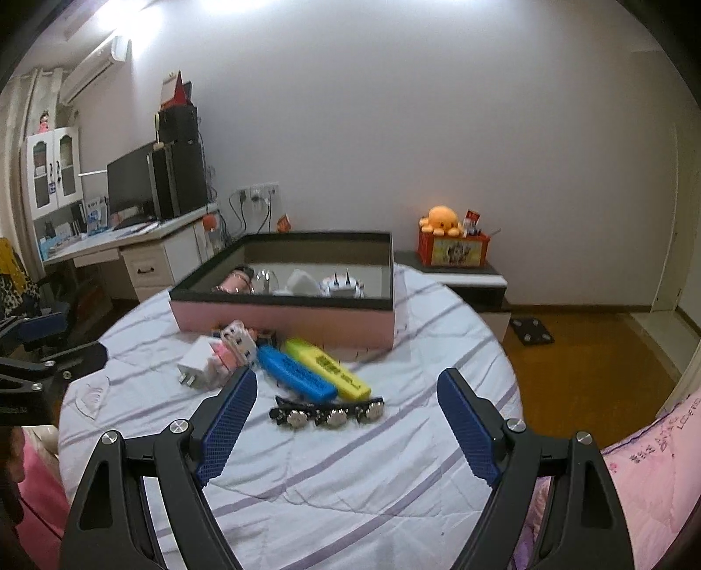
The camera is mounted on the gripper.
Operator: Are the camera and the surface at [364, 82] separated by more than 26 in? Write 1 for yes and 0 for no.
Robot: 1
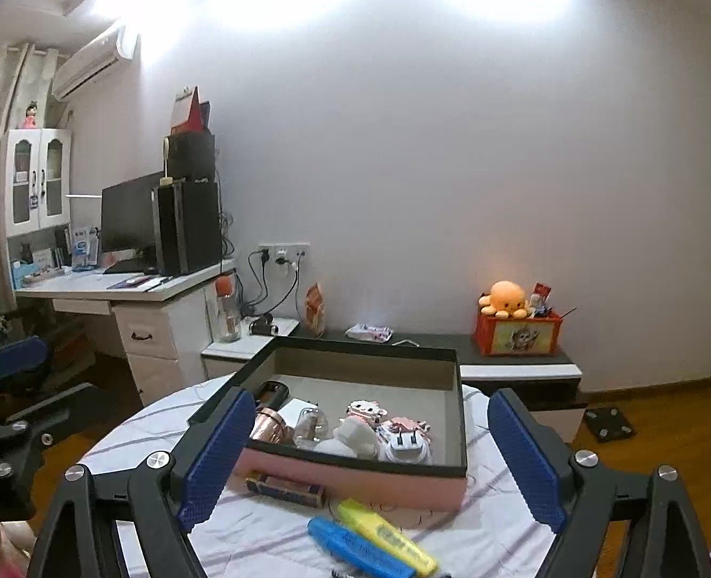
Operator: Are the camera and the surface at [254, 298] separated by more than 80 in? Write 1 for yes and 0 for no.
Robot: 0
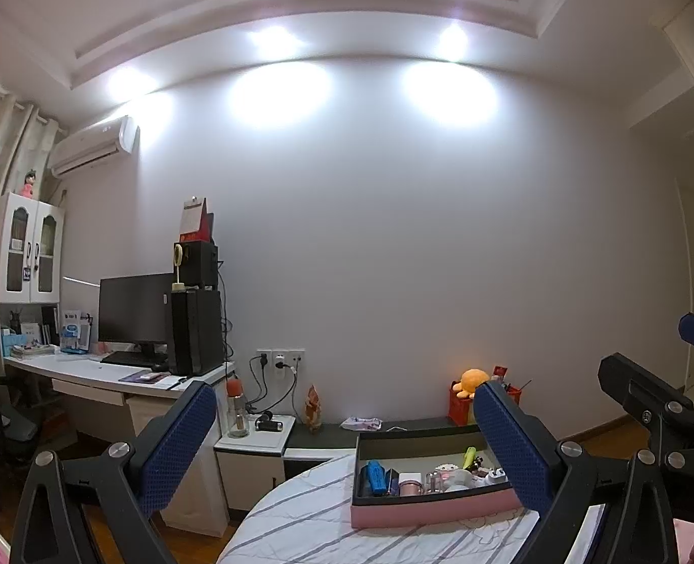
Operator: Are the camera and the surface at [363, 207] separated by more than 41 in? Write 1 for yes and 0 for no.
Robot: 1
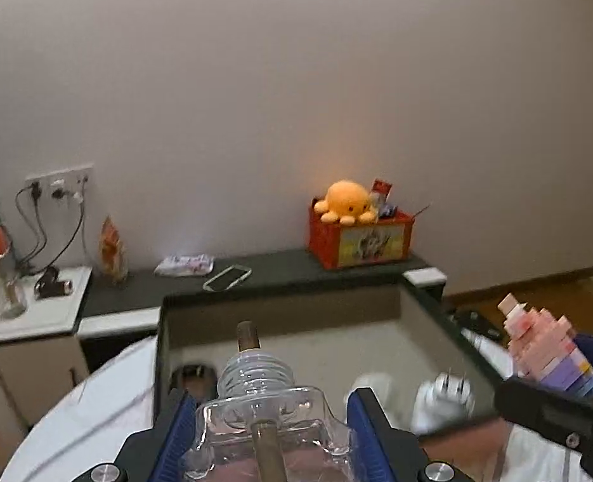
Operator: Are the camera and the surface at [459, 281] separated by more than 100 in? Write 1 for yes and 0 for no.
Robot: 0
